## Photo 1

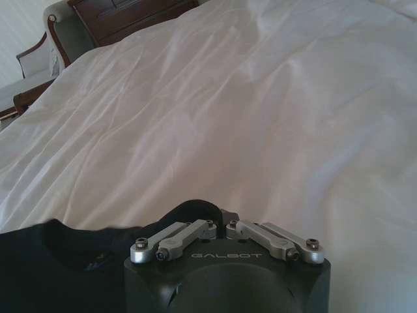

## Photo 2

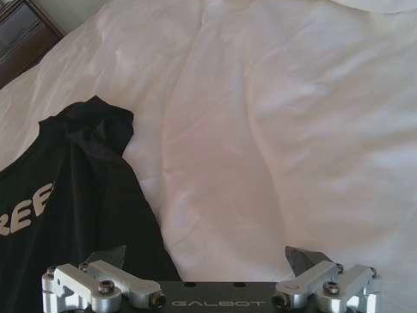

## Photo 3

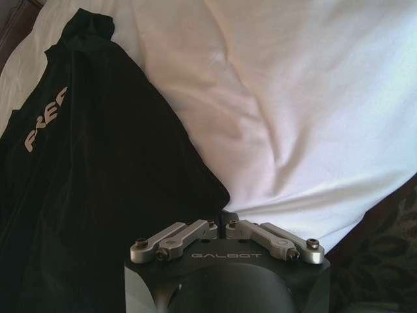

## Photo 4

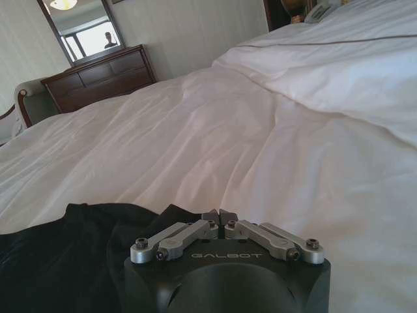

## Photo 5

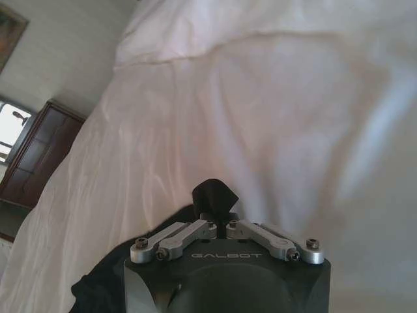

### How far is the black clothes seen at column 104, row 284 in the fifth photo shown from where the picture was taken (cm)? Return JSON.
{"result_cm": 34.5}

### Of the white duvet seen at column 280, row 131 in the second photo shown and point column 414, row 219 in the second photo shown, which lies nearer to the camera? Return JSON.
{"result": "point column 414, row 219 in the second photo shown"}

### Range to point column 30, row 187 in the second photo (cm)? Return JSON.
{"result_cm": 51.3}

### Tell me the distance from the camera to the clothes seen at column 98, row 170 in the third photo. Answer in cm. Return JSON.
{"result_cm": 30.2}

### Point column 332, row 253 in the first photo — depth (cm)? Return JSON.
{"result_cm": 21.6}

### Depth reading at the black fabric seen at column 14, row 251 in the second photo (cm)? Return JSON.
{"result_cm": 41.3}

